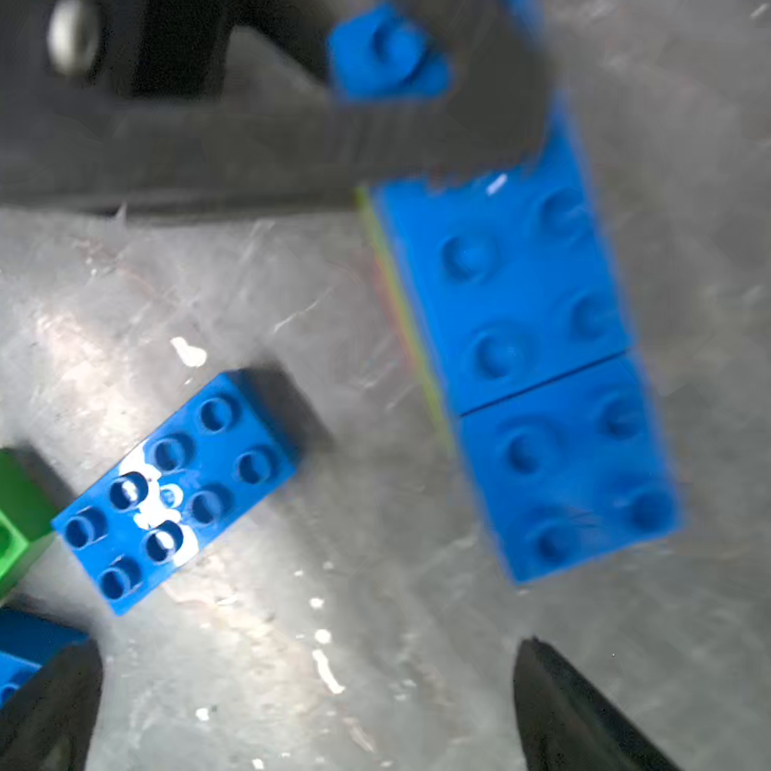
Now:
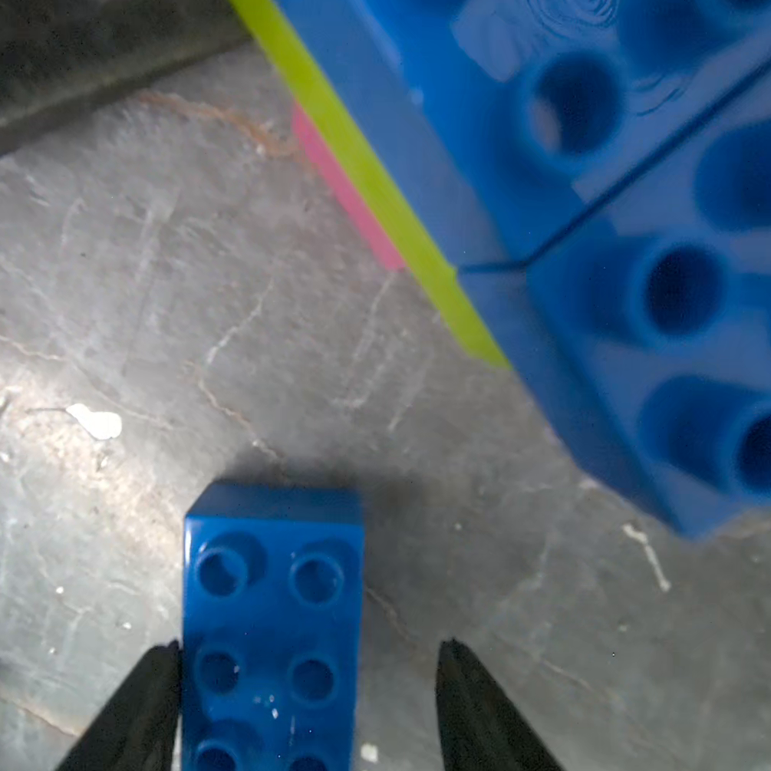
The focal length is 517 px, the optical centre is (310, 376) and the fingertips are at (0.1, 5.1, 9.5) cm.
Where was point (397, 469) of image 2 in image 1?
[386, 437]
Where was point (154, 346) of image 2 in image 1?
[240, 312]
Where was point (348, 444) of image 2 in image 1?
[356, 411]
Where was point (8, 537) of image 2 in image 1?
[109, 417]
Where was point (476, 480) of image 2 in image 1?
[439, 460]
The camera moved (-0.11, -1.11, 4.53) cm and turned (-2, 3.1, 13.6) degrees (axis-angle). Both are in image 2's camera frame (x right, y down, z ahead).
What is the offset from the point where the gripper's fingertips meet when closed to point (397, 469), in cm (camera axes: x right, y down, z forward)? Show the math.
In image 1: (386, 437)
Lens distortion: small
Without the rotation = (386, 437) rotated by (2, -3.1, -13.6) degrees = (368, 402)
Disparity in y = 402 - 469 = -67 px
Pixels from centre = 402 - 376 = 26 px
Depth = (focal length × move down - pixels from centre × move ahead) / disparity = (517 × (-1.11) - 26 × 4.53) / (-67) = (-573.87 - 117.78) / (-67) = -691.65 / (-67) = 10.3 cm
Right of the camera ≈ 1.7 cm
Down from the camera ≈ 1.7 cm
Offset = (right, down, depth) - fingertips = (1.7, 1.7, 10.3) - (0.1, 5.1, 9.5) = (1.6, -3.4, 0.8) cm
Between the fingers? no
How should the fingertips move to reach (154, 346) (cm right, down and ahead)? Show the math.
In image 1: (240, 312)
Lens distortion: small
Without the rotation = (240, 312) rotated by (2, -3.1, -13.6) degrees = (196, 315)
Disparity in x = 196 - 154 = 42 px
Pixels from centre = 196 - 310 = -114 px
Depth = (focal length × move right - pixels from centre × move ahead) / disparity = (517 × (-0.11) - (-114) × 4.53) / 42 = (-56.87 - (-516.42)) / 42 = 459.55 / 42 = 10.9 cm
Right of the camera = (x - centre x) × depth / focal length = (154 - 310) × 10.9 / 517 = -3.3 cm
Down from the camera = (y - centre y) × depth / focal length = (346 - 376) × 10.9 / 517 = -0.6 cm
Offset = (right, down, depth) - fingertips = (-3.3, -0.6, 10.9) - (0.1, 5.1, 9.5) = (-3.4, -5.7, 1.4) cm
Between the fingers? no
